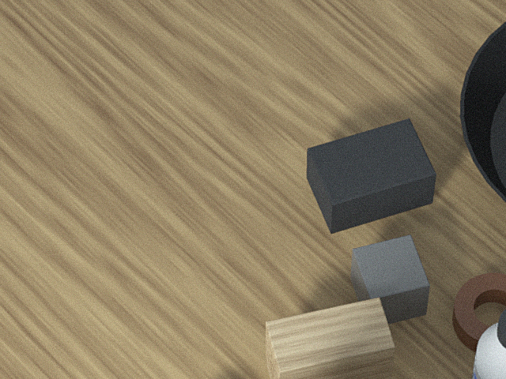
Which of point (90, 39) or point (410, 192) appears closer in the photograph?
point (410, 192)

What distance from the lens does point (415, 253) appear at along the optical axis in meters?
1.453

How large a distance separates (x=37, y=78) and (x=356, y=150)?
27.3 centimetres

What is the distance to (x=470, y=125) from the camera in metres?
1.524

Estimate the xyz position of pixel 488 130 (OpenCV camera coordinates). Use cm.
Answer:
(18.3, -4.6, 155.6)

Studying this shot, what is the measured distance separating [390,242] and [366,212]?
5.3cm

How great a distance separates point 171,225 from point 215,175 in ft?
0.184

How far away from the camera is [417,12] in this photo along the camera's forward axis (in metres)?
1.630

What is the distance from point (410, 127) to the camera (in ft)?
4.972

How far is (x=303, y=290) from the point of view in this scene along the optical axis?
148.9cm

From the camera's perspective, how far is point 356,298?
1485 millimetres

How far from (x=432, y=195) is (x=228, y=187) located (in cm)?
15.7

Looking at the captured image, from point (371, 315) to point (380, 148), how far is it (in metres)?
0.157

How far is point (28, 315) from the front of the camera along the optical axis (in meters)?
1.480

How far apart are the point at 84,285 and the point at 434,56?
13.56 inches

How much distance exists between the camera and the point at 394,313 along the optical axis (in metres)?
1.461

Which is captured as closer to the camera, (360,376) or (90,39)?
(360,376)

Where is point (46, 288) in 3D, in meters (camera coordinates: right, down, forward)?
(-0.154, 0.074, 1.492)

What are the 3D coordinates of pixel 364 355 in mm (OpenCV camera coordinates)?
(78, 116, 1391)

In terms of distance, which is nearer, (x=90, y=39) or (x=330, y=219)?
(x=330, y=219)

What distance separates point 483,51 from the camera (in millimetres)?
1553
